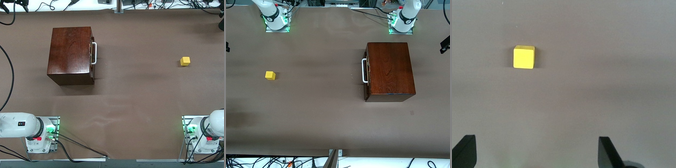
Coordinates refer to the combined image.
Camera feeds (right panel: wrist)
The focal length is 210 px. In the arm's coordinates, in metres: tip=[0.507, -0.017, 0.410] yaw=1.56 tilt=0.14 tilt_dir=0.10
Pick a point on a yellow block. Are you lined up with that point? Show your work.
Yellow block: pixel (523, 57)
Where the gripper would land: (544, 49)
Gap right in the image ~ -0.053 m
Gap up in the image ~ -0.012 m
Image right, in the arm's axes = (cos(yaw), sin(yaw)) = (cos(1.56), sin(1.56)) = (0.011, 1.000)
Image up, in the arm's axes = (-sin(yaw), cos(yaw)) = (-1.000, 0.011)
Move = gap right * image right + gap up * image up = -0.053 * (0.011, 1.000) + (-0.012) * (-1.000, 0.011) = (0.011, -0.053) m
New position = tip + move = (0.507, -0.017) + (0.011, -0.053) = (0.518, -0.070) m
Length of the move = sqrt(0.011**2 + (-0.053)**2) = 0.054 m
Lined up (within 0.02 m)? 0.054 >= 0.02, so no
